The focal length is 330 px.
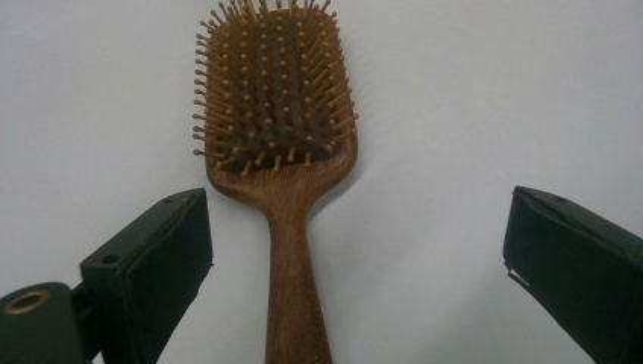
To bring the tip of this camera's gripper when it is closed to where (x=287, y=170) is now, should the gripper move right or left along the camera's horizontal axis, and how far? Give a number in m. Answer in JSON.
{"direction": "left", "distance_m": 0.027}

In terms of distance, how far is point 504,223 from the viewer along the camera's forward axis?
6.39 inches

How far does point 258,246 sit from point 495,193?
4.92 inches

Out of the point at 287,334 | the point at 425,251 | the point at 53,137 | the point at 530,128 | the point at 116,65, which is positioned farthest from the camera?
the point at 116,65

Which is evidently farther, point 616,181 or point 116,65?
point 116,65

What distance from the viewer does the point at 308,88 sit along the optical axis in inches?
6.88

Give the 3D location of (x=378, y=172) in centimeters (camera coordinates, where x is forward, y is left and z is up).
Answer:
(18.0, -3.1, 0.5)

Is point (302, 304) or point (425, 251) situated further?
point (425, 251)

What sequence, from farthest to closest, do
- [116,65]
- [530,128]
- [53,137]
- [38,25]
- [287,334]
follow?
[38,25] > [116,65] > [53,137] > [530,128] > [287,334]

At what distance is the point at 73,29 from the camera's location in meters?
0.25

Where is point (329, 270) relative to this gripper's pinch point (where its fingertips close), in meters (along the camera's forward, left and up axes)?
(0.048, 0.006, -0.037)

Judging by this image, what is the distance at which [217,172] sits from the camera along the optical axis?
0.17 meters

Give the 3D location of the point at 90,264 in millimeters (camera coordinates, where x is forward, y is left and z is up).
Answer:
(58, 41, -15)

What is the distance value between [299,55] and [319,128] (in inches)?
1.92

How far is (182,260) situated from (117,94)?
19.0cm

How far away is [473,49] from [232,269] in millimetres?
196

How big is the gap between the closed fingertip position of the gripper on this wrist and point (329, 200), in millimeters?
64

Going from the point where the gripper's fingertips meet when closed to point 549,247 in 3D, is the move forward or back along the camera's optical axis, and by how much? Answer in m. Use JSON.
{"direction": "back", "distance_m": 0.036}

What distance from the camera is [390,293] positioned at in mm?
154

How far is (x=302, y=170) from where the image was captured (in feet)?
0.54

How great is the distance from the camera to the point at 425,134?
187 millimetres

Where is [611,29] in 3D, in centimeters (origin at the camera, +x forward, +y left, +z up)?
(20.5, -18.3, 9.5)

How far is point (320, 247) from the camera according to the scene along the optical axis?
0.17 metres

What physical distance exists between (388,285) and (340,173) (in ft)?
0.19

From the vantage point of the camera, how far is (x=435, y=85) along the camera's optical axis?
19.9cm
